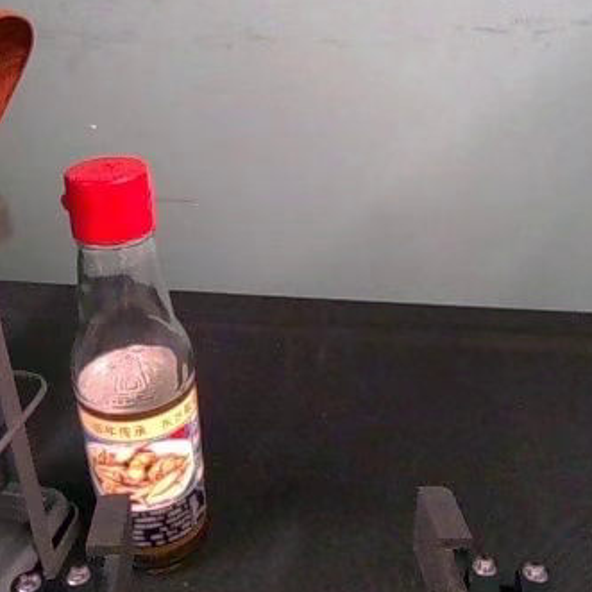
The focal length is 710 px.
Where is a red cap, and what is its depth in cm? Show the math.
Position in the image: (109, 202)
Edge pixels: (65, 205), (152, 196)
Size in the image = √((152 − 65)² + (205 − 196)²) = 87 px
True size ≈ 3.3 cm
Distance from the camera = focal length × true size / size in the image = 710 × 3.3 / 87 = 26.9 cm
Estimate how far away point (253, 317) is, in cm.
47.7
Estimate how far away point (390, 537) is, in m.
0.33
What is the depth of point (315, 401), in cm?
40.3
